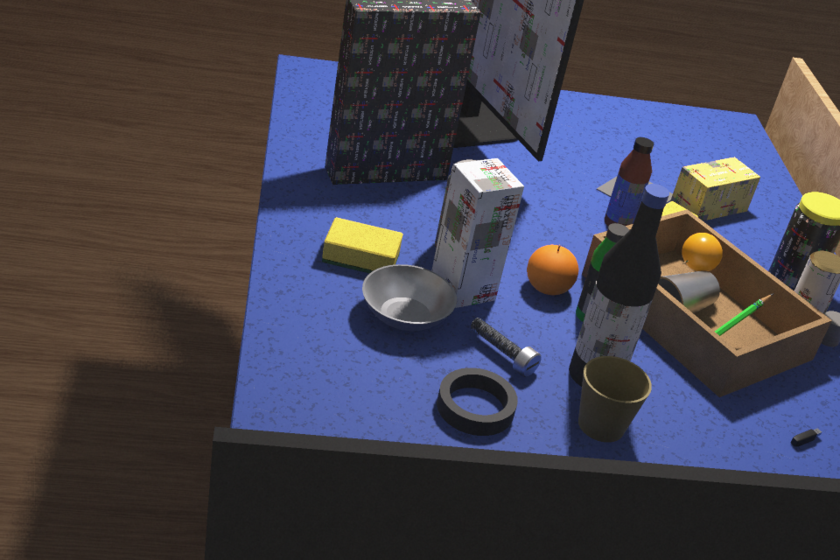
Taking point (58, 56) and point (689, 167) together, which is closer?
point (689, 167)

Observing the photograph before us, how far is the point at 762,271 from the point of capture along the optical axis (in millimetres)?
1696

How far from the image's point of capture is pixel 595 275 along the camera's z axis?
1.603 meters

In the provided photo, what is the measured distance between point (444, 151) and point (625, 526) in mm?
822

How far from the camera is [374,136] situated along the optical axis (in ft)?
5.925

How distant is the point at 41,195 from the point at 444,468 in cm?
236.2

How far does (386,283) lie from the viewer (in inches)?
63.64

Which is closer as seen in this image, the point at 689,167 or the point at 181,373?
the point at 689,167

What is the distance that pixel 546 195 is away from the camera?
1919 millimetres

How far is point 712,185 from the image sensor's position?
6.203 feet

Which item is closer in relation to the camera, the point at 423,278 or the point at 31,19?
the point at 423,278

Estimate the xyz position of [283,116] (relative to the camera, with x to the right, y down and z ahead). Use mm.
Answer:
(-238, -286, 1991)

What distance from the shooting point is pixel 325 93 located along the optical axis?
2.084 meters

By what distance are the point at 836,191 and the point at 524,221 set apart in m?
0.595

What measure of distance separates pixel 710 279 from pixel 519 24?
525 mm

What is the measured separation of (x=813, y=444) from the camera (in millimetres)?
1516

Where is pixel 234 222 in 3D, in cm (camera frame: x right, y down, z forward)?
(-53.0, -16.4, 325.2)

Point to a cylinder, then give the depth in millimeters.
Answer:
[832, 330], 1683 millimeters
